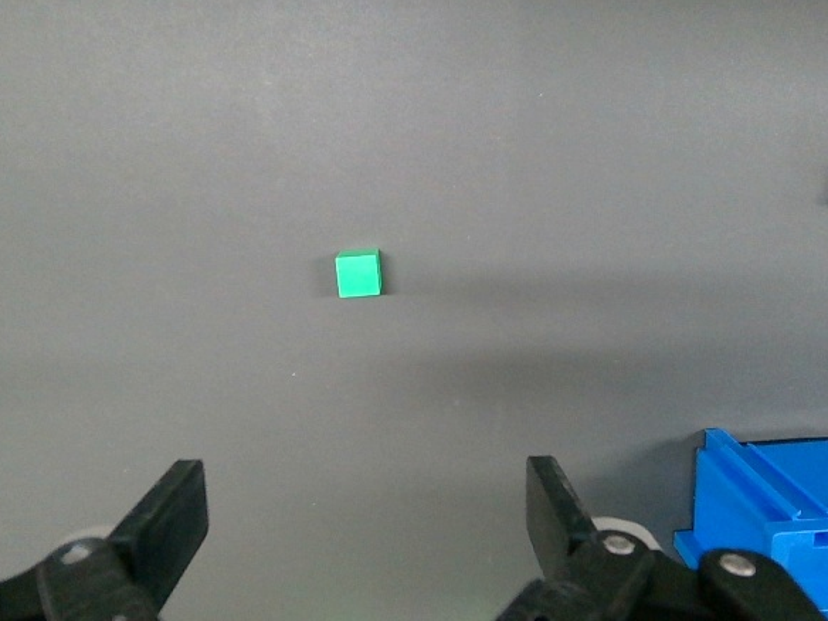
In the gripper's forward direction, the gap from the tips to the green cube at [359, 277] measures 31.4 cm.
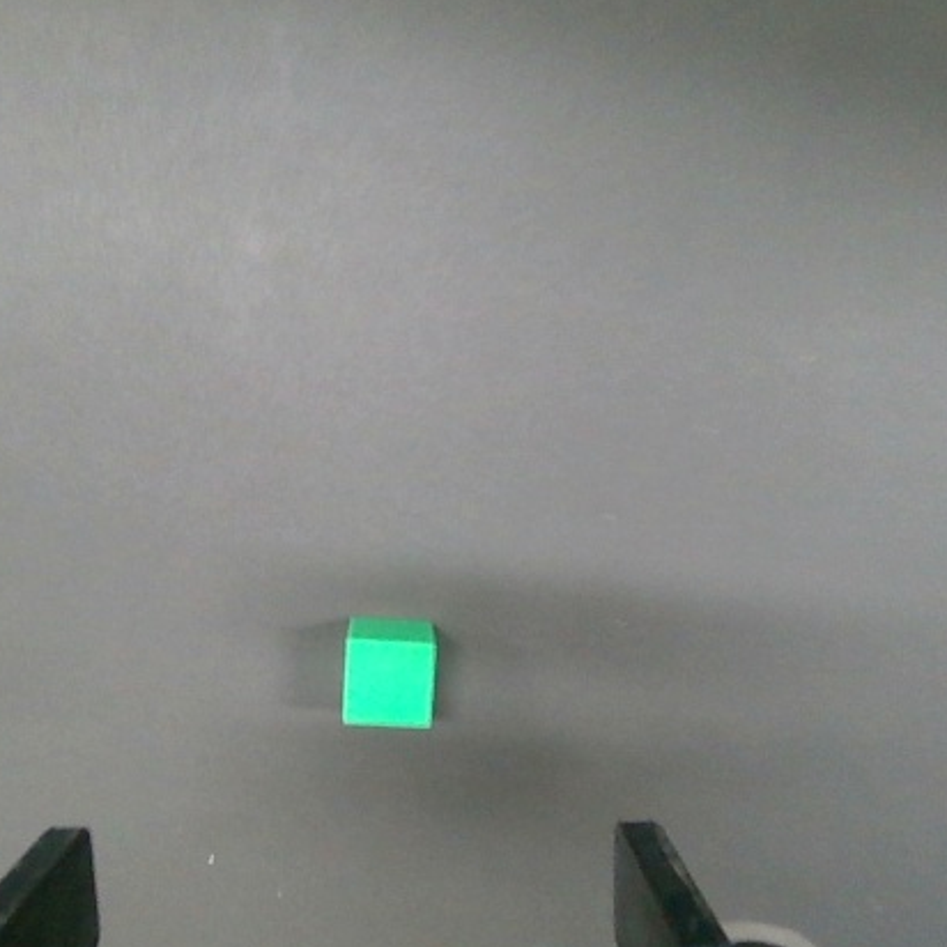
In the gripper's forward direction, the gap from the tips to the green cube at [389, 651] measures 18.5 cm.
